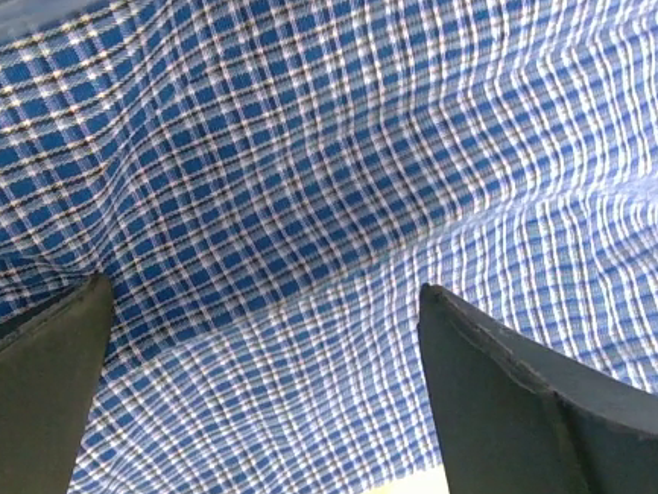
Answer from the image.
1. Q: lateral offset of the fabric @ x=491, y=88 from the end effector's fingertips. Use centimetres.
right 6.1 cm
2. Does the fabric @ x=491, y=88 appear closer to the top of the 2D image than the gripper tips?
yes
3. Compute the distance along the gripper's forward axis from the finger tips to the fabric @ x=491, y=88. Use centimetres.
5.0 cm
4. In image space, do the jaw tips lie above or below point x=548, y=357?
above
